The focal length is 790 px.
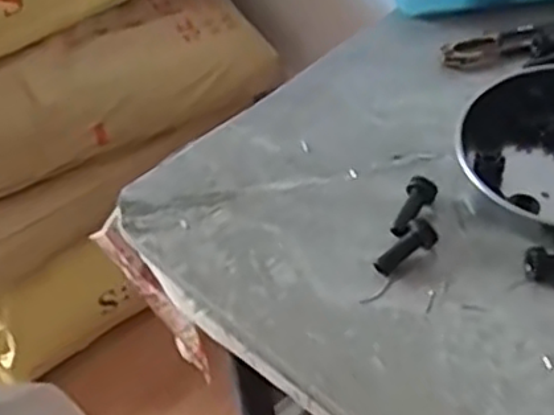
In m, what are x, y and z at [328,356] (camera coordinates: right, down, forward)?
(0.026, 0.075, 0.405)

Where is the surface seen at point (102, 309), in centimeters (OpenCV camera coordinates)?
(-28.7, 16.8, 134.2)

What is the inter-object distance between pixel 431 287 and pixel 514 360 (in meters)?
0.06

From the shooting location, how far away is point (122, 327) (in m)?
1.40

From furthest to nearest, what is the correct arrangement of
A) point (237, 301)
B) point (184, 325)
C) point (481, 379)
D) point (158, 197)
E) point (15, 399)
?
point (15, 399) → point (184, 325) → point (158, 197) → point (237, 301) → point (481, 379)

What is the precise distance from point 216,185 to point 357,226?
0.312 ft

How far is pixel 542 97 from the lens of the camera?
0.51 meters

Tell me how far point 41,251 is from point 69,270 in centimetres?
5.7

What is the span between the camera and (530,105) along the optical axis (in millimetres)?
506

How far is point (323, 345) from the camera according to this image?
0.41 metres

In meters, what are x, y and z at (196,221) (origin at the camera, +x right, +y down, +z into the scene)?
(-0.048, 0.008, 0.480)

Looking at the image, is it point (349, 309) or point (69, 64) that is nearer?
point (349, 309)

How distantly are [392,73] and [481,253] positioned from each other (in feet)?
0.57

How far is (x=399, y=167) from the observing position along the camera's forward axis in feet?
1.63

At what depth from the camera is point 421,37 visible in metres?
0.59

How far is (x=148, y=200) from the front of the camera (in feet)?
1.63

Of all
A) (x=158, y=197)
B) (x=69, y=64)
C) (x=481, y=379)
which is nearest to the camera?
(x=481, y=379)

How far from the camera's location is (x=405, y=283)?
1.419 ft

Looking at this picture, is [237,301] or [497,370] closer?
[497,370]

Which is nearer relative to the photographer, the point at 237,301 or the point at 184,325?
the point at 237,301

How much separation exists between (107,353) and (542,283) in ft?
3.51

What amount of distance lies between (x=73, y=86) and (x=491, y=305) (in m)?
0.88

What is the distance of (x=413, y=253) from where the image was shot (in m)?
0.44
